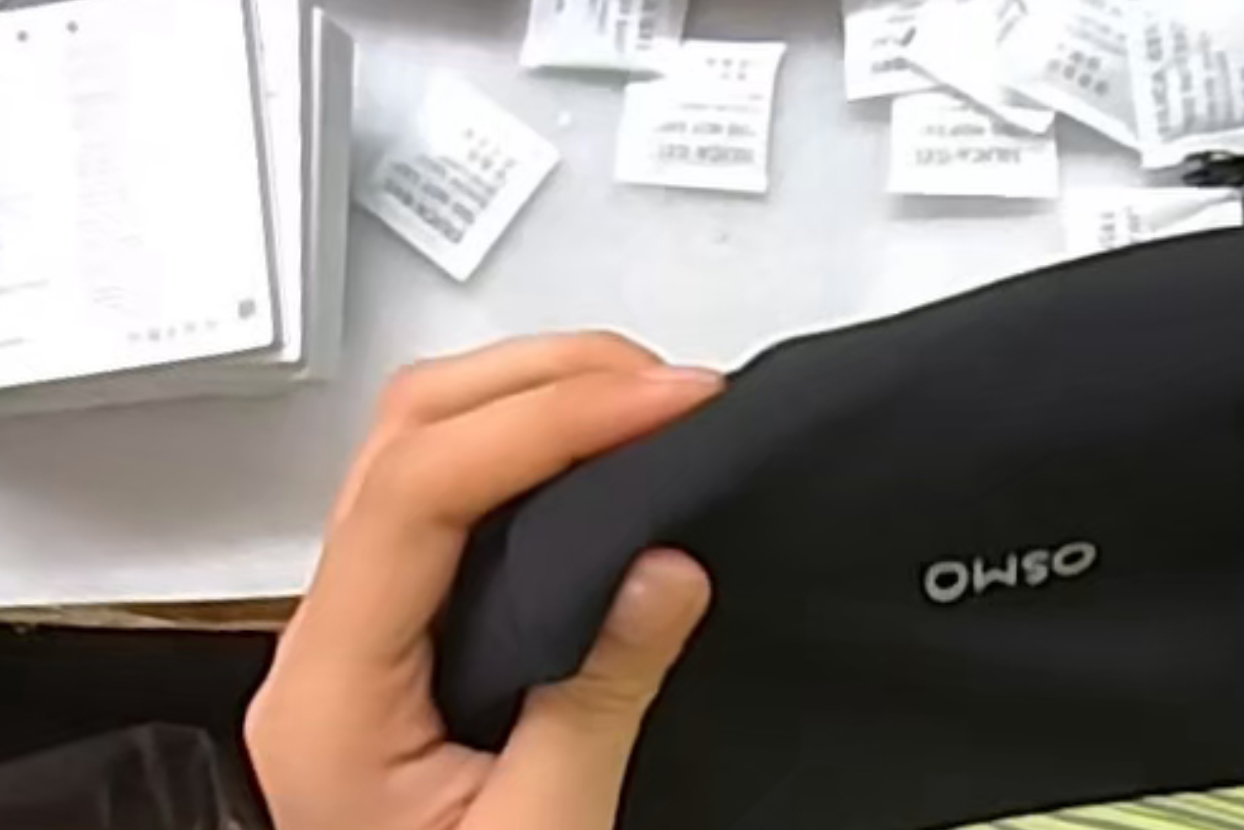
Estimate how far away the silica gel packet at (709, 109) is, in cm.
39.6
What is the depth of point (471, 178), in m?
0.41
